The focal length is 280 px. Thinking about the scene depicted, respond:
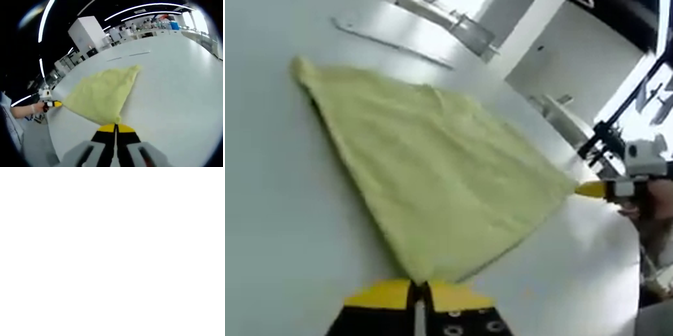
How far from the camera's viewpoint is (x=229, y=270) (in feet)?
0.267

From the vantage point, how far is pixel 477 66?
831mm

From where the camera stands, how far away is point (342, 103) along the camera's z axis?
0.214 metres

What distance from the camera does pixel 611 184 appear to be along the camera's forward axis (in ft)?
1.318

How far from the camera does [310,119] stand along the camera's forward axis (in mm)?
183

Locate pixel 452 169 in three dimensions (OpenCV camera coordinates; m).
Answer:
(0.003, 0.001, 0.235)

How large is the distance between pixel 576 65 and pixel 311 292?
17.526ft

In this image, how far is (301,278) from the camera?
0.103 m

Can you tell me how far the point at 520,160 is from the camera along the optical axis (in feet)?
1.148

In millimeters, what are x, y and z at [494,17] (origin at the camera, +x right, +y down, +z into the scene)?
(828, -2521, 4076)

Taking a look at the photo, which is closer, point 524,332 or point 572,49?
point 524,332

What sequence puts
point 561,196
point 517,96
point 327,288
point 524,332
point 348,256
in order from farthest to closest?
point 517,96, point 561,196, point 524,332, point 348,256, point 327,288

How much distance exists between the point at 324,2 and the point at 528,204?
536 mm

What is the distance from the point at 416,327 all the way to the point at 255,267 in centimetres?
8.0

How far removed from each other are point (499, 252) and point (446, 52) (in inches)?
24.29

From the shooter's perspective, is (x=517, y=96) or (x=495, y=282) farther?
(x=517, y=96)

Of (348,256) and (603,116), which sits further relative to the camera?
(603,116)

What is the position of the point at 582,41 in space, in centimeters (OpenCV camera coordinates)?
(259.0, -235.4, 431.4)

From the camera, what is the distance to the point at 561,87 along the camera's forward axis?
4.621 m

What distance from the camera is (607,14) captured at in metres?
3.914

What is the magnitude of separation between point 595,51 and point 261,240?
544.7cm

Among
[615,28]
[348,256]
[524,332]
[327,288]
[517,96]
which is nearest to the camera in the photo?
[327,288]

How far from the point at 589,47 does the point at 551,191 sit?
5170 millimetres
